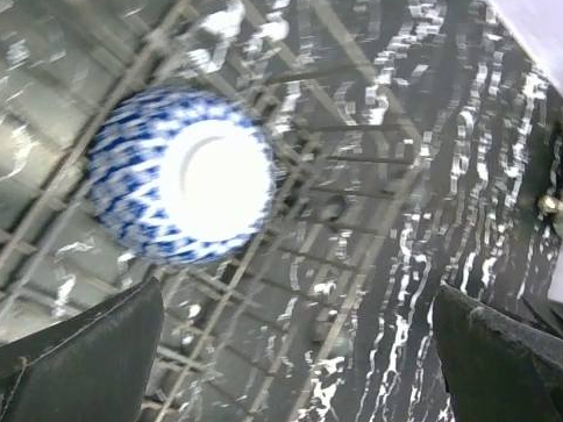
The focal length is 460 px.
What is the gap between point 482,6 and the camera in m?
0.515

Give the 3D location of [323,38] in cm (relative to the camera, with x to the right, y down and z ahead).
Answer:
(3.5, -14.2, 38.0)

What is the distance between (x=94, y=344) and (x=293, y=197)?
11.30 inches

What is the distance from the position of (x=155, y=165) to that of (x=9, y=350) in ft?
0.556

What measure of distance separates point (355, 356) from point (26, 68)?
369 millimetres

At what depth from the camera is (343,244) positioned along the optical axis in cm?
42.4

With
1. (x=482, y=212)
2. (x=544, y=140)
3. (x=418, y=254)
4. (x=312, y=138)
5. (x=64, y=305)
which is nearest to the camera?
(x=64, y=305)

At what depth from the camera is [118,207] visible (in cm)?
26.0

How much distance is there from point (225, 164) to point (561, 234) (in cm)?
65.4

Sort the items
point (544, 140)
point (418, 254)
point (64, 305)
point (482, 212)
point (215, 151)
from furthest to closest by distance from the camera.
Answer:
1. point (544, 140)
2. point (482, 212)
3. point (418, 254)
4. point (64, 305)
5. point (215, 151)

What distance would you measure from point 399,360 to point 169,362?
0.284 metres

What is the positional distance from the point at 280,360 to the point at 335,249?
0.364 ft

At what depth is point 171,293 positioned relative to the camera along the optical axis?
1.058 ft

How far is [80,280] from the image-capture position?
28.5 centimetres

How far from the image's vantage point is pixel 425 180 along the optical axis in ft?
1.608

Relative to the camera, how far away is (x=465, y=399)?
0.370 feet

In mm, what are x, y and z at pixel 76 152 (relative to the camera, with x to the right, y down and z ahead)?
(-120, -34, 273)

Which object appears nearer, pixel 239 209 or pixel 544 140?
pixel 239 209

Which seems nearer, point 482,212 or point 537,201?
point 482,212

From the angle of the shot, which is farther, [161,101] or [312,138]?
[312,138]

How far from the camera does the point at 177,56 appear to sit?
306 mm

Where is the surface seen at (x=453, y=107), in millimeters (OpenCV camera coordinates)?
(191, -115, 504)

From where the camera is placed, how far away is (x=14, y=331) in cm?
26.5
